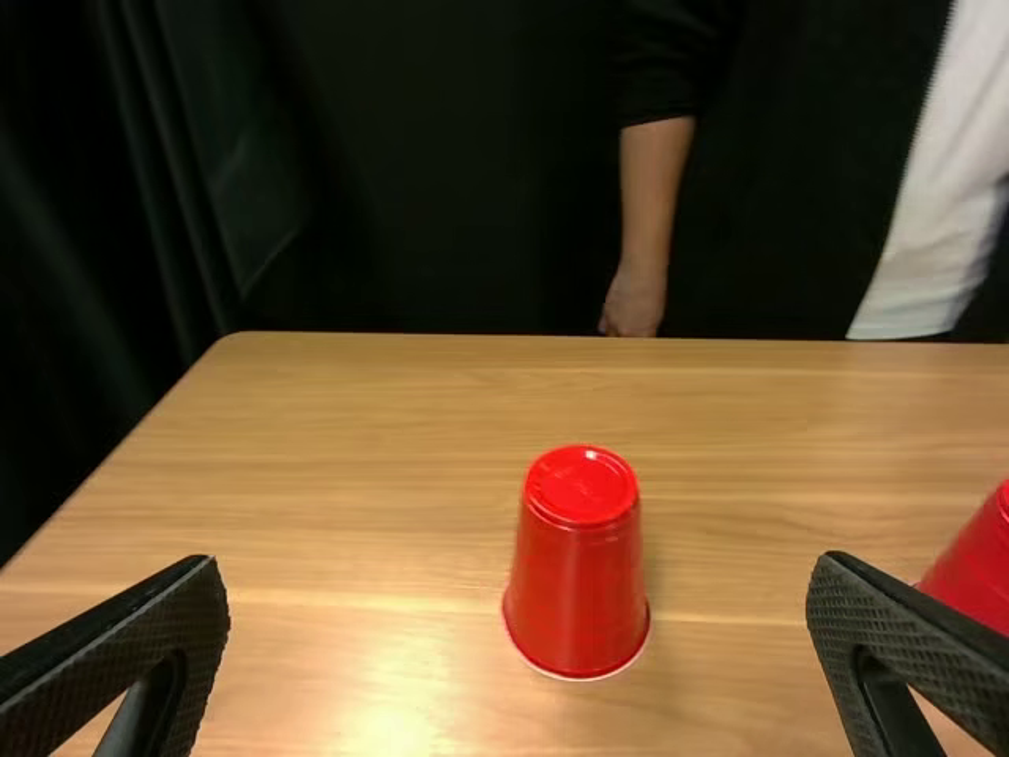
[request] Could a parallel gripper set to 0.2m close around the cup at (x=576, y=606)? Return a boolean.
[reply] True
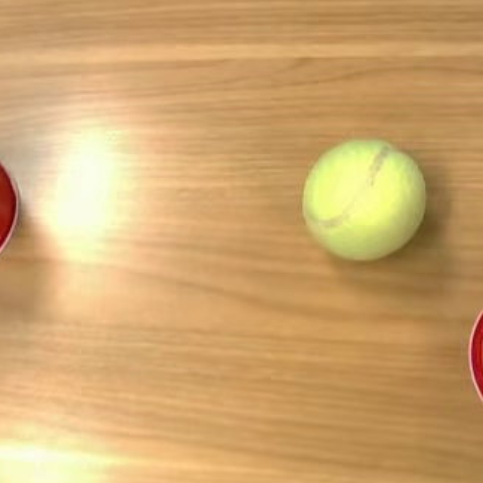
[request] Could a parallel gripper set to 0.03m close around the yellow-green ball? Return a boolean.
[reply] False
